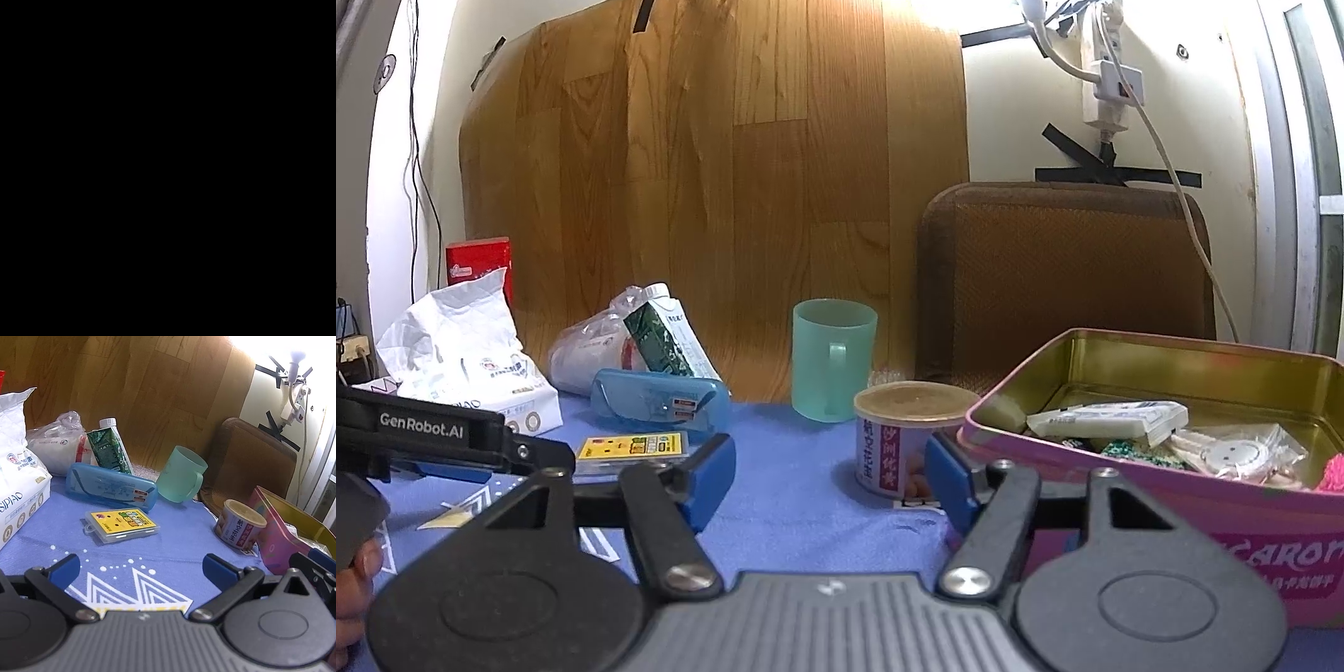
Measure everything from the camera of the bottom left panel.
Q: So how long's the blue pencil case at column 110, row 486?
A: around 148 mm
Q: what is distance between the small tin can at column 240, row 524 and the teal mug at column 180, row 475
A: around 151 mm
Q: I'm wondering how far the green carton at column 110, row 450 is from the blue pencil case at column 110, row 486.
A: around 64 mm
